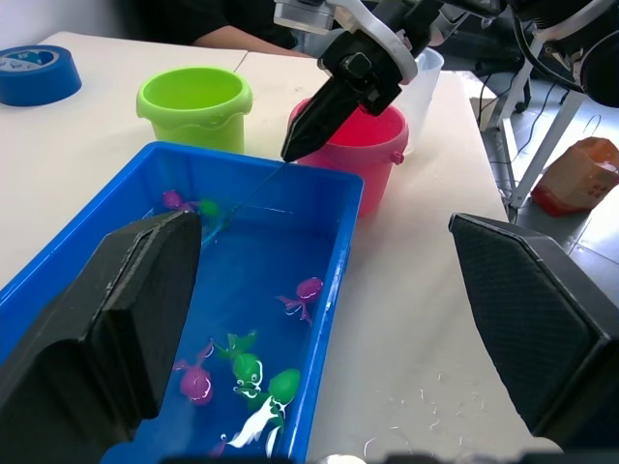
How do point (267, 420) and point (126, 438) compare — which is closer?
point (126, 438)

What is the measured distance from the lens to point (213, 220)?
1.181ft

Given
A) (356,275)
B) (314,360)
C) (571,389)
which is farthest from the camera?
(356,275)

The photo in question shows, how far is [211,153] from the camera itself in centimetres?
33.4

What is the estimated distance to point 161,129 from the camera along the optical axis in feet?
1.256

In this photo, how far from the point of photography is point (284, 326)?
28.2 cm

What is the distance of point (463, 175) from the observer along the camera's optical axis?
0.461 metres

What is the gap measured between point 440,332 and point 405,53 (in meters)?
0.204

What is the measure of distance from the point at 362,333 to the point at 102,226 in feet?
0.690

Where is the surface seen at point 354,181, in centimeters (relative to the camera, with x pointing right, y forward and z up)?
(3.7, 30.9, 4.0)

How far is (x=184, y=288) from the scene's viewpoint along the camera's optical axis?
83 millimetres

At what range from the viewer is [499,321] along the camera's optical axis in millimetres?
78

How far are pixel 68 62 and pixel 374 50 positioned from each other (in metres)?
0.525

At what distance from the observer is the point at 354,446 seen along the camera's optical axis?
23.0 centimetres

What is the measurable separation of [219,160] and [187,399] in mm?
190

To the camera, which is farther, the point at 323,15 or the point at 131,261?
the point at 323,15

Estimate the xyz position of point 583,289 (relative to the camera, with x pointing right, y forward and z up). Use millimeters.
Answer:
(46, 63, -10)

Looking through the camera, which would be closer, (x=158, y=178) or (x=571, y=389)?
(x=571, y=389)

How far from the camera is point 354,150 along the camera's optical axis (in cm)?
31.8

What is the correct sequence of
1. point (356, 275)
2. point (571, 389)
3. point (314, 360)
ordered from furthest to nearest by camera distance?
point (356, 275)
point (314, 360)
point (571, 389)

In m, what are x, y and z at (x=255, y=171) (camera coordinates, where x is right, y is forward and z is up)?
(-0.045, 0.323, 0.051)

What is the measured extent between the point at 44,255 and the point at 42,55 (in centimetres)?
49.8

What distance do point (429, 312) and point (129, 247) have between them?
0.279 m
